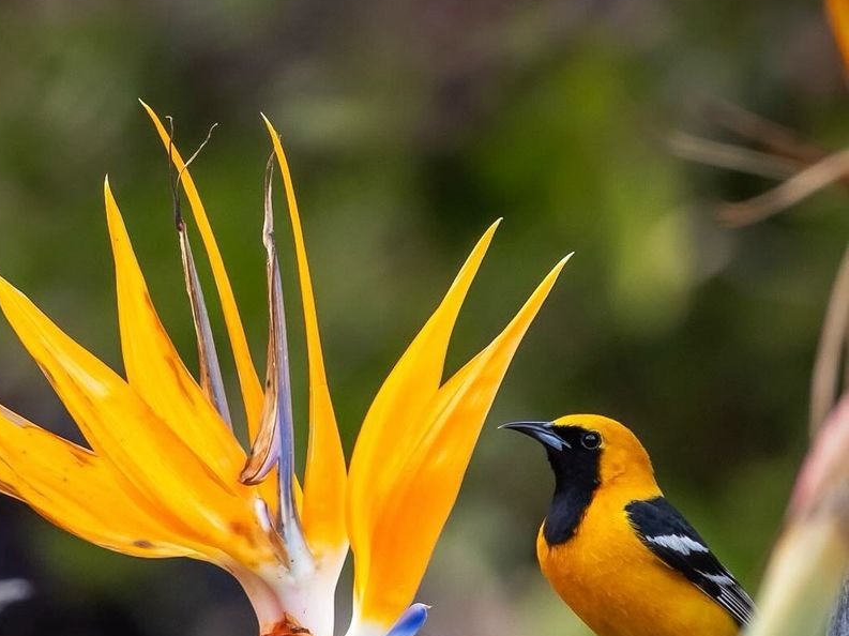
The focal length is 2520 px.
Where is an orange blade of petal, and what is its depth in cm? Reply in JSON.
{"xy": [320, 403], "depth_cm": 76.9}
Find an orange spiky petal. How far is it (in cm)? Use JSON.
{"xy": [431, 477], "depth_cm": 73.3}
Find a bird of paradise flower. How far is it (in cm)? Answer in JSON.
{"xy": [203, 457], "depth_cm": 75.0}
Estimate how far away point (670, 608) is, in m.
1.02
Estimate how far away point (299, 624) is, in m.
0.75
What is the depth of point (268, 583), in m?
0.76
